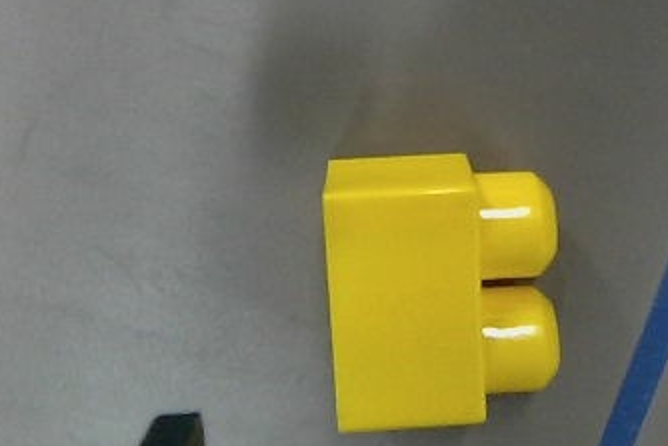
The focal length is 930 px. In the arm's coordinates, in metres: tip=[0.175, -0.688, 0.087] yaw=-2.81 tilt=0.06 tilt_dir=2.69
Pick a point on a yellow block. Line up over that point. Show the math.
Yellow block: pixel (421, 229)
Going straight down, the gripper lands at: (464, 289)
Gap right in the picture ≈ -0.011 m
Gap up in the picture ≈ 0.015 m
Picture right, in the arm's axes = (cos(yaw), sin(yaw)) = (cos(-2.81), sin(-2.81)) = (-0.946, -0.326)
Picture up, in the arm's axes = (-sin(yaw), cos(yaw)) = (0.326, -0.946)
Move = gap right · picture right + gap up · picture up = -0.011 · (-0.946, -0.326) + 0.015 · (0.326, -0.946) = (0.015, -0.011) m
Target = tip + move = (0.175, -0.688) + (0.015, -0.011) = (0.190, -0.699) m
Length of the move = √(0.015² + (-0.011)²) = 0.019 m
Lined up before moving (within 0.02 m)? 0.019 < 0.02, so yes
